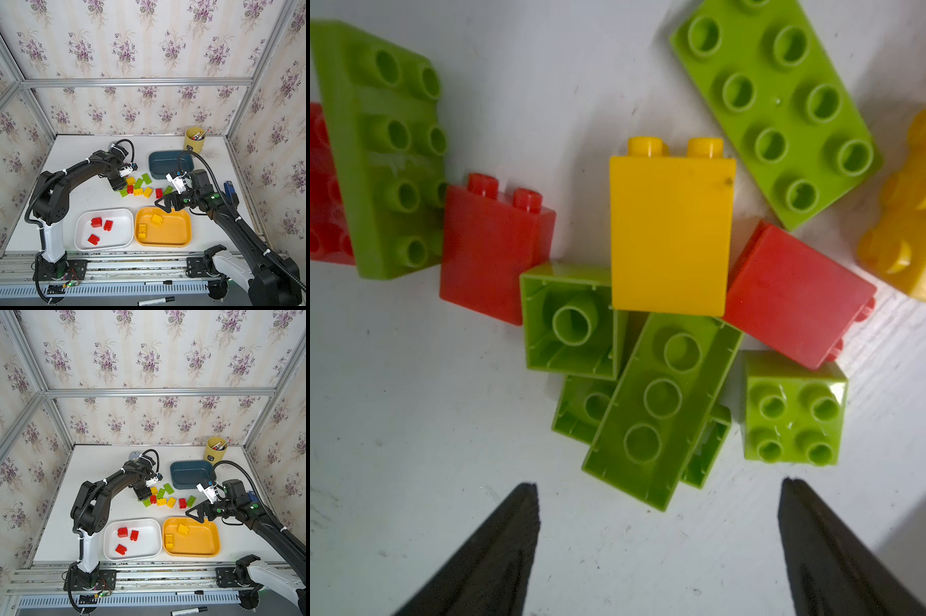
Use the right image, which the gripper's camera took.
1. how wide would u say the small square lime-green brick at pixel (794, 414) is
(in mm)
I'd estimate 31 millimeters.
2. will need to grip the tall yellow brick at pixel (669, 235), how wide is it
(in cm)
Around 3.2 centimeters, I'd say.
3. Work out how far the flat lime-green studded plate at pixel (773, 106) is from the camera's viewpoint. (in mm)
Estimated at 97 millimeters.
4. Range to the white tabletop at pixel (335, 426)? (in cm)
Estimated at 17.2 centimeters.
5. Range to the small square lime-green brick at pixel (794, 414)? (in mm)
Its depth is about 116 millimeters.
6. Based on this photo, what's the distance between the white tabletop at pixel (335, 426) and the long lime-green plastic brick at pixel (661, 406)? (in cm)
They're about 17.2 centimeters apart.
